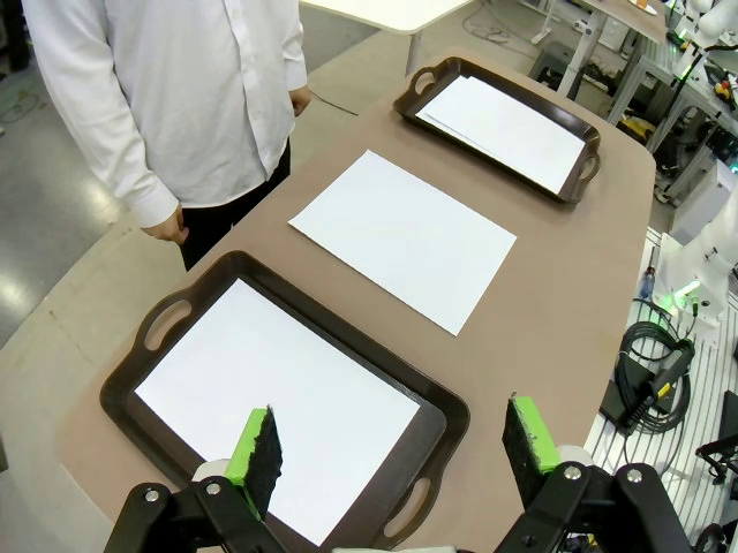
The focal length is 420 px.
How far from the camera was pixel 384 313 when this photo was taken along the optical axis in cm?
56.1

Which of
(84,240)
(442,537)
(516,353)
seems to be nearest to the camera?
(442,537)

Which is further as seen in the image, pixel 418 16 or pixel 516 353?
pixel 418 16

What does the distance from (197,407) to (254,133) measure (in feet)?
1.616

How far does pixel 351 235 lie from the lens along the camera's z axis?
61.8cm

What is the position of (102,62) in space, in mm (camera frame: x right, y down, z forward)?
(-374, -308, 442)

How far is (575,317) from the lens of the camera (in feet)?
1.940

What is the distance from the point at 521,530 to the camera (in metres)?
0.073

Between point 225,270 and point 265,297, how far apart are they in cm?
7.0

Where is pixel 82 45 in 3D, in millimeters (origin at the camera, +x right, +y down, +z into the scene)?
(-387, -319, 401)

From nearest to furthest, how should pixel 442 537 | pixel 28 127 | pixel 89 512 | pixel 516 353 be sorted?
pixel 442 537
pixel 516 353
pixel 89 512
pixel 28 127

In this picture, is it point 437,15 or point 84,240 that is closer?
point 437,15

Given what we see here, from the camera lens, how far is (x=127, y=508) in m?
0.079

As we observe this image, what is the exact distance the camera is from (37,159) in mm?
1775

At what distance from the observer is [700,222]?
1666 mm

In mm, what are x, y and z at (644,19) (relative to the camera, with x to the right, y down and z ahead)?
(1535, -1467, 1617)

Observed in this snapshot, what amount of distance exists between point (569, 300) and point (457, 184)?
0.269m

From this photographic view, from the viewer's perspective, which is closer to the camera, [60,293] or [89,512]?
[89,512]

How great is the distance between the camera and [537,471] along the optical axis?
97 mm

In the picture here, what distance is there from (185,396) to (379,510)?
27.2 centimetres

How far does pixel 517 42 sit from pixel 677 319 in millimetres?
2961

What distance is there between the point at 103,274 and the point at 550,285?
1.627m

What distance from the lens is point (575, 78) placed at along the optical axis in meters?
2.073
